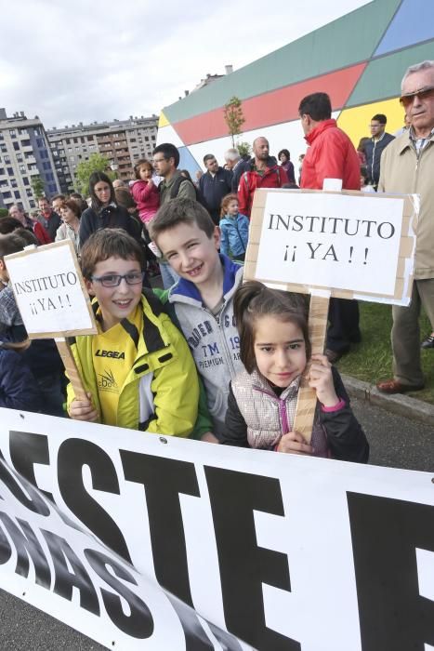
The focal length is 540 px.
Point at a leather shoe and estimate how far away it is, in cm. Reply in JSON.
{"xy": [397, 387], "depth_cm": 252.8}
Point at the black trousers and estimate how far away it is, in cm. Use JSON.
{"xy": [343, 325], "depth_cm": 301.5}
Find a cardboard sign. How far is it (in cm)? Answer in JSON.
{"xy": [332, 257], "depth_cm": 119.3}
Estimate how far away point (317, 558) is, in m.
1.223
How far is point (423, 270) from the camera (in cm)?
221.3
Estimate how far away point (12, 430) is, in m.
1.575
